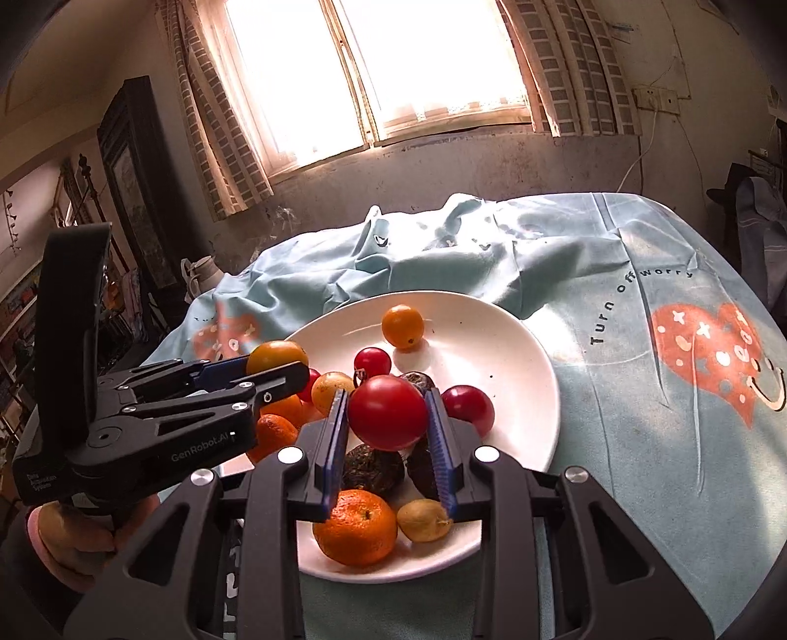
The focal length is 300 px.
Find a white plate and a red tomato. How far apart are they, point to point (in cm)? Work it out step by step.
White plate: pixel (476, 345), depth: about 24.6 cm
Red tomato: pixel (386, 409), depth: about 10.7 cm
Difference across the image: about 7.5 cm
Depth difference = 24.6 - 10.7 = 13.9 cm
Straight-line distance = sqrt(difference across the image^2 + depth difference^2) = sqrt(7.5^2 + 13.9^2) = 15.8 cm
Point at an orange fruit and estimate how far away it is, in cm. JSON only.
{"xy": [359, 532], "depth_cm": 11.6}
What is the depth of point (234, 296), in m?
0.401
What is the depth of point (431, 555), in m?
0.114
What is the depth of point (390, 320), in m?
0.266
